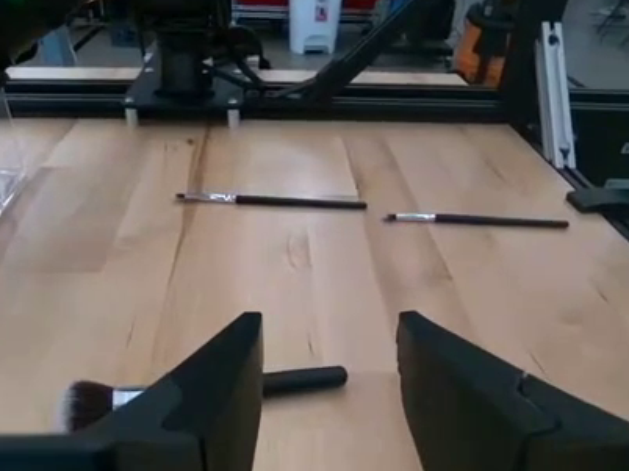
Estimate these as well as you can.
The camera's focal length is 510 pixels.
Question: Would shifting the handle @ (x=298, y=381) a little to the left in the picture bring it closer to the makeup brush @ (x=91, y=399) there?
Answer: yes

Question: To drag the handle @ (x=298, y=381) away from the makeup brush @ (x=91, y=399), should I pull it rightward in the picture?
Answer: yes

